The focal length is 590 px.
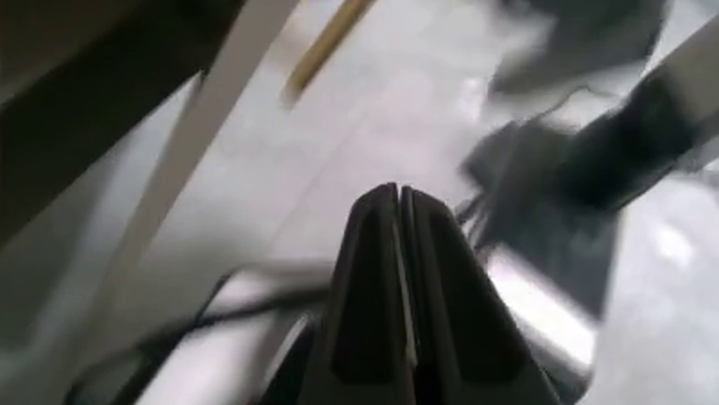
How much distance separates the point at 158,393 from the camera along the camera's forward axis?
0.510 meters

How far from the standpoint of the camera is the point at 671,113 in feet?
1.564

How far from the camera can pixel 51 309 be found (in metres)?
0.681

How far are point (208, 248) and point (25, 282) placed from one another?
240 mm

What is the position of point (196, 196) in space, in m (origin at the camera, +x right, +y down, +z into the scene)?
(-0.238, -0.008, 0.855)

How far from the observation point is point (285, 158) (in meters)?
0.970

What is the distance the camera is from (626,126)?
517mm

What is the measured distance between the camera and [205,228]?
0.846 meters

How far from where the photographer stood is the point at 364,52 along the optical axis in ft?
3.840

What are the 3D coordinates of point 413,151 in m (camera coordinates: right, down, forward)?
(0.106, -0.099, 1.168)

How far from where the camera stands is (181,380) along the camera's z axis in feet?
1.728

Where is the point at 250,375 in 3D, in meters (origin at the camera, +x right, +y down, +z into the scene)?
(-0.108, 0.171, 0.569)

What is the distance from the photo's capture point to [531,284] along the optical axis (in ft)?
1.635
